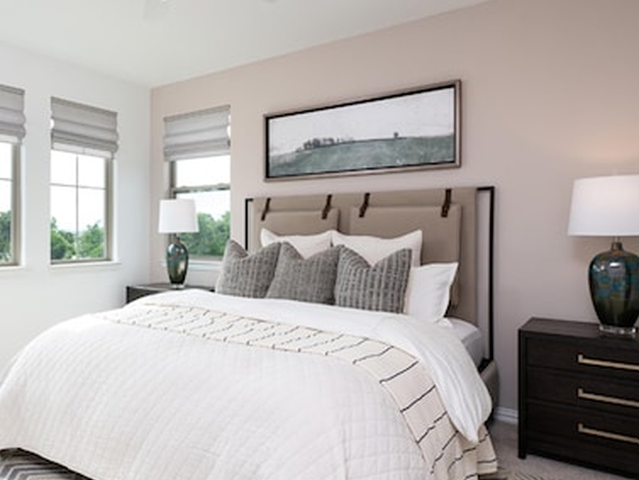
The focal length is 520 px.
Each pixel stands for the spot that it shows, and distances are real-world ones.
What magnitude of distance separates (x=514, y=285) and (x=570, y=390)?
2.66 ft

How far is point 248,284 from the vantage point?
11.1ft

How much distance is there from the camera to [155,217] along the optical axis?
5089mm

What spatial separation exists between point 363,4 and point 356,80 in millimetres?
642

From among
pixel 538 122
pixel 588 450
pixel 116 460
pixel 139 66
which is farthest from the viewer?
pixel 139 66

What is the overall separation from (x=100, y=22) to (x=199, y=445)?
116 inches

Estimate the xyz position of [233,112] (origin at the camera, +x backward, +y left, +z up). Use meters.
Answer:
(-4.57, 0.78, 1.12)

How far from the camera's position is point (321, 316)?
102 inches

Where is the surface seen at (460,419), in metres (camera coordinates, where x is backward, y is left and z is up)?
(-2.23, -0.55, -0.72)

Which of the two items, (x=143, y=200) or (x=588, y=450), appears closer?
(x=588, y=450)

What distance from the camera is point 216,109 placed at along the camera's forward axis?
4668 millimetres

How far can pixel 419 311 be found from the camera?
3099mm

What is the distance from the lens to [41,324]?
4.02 metres

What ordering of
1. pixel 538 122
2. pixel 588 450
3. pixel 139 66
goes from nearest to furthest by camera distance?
pixel 588 450 < pixel 538 122 < pixel 139 66

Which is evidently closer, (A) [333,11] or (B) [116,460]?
(B) [116,460]

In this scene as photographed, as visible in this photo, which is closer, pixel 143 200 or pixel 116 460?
pixel 116 460

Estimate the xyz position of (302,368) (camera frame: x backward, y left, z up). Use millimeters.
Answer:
(-1897, 69, -463)

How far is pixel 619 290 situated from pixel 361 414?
179 cm

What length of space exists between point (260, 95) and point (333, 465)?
3.45m

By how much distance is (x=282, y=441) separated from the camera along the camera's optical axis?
5.45 ft

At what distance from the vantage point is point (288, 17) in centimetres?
357

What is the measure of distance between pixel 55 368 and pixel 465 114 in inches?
115

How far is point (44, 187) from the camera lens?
4029 millimetres
